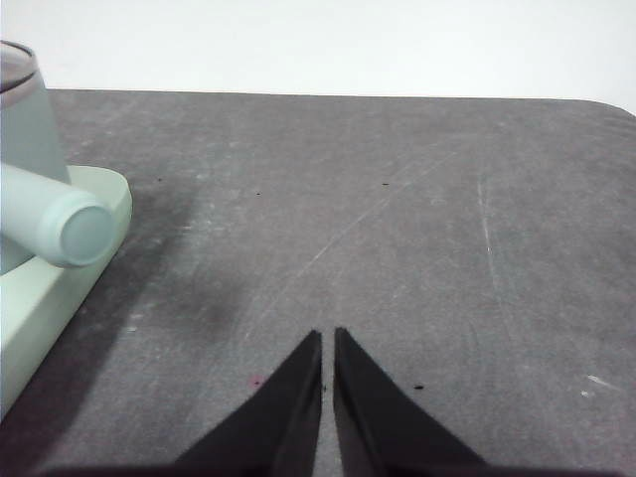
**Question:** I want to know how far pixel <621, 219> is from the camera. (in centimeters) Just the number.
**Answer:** 40.4

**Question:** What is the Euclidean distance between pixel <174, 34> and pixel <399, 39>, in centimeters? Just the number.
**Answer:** 32.2

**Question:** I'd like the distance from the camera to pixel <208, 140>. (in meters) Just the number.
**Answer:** 0.531

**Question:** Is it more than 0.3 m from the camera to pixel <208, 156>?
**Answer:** yep

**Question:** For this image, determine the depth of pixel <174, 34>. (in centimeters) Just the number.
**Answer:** 64.5

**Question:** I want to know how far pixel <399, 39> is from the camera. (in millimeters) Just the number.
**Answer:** 640

